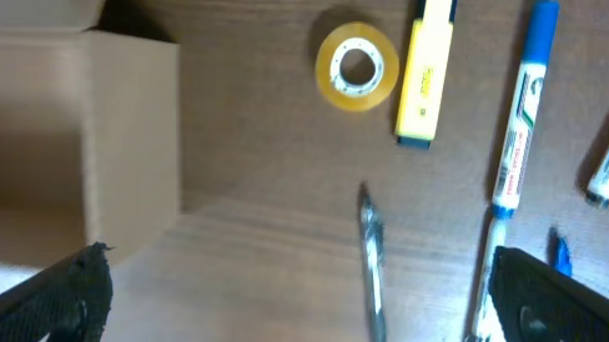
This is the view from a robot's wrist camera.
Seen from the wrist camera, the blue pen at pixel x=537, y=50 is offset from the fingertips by 14.3 cm to the right.
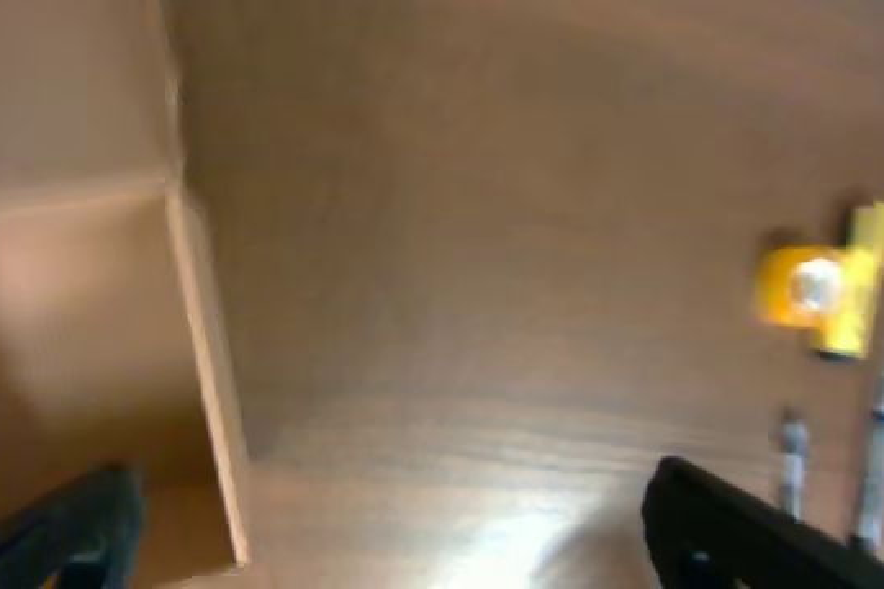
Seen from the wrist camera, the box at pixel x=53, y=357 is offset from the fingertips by 16.5 cm to the left.
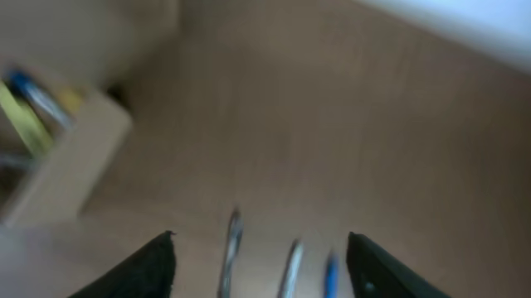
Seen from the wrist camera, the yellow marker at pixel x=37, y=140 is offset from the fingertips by 25.7 cm to the left.
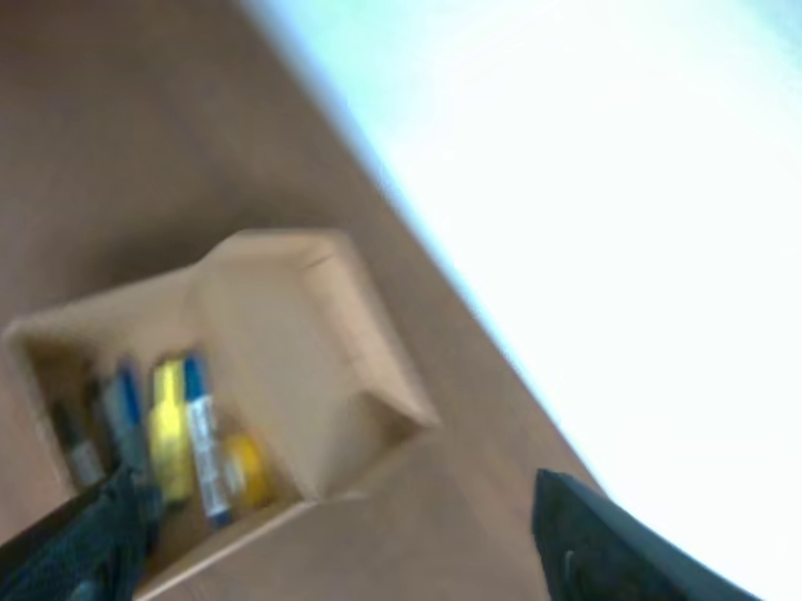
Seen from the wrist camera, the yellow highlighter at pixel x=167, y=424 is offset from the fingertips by 14.5 cm to the left.
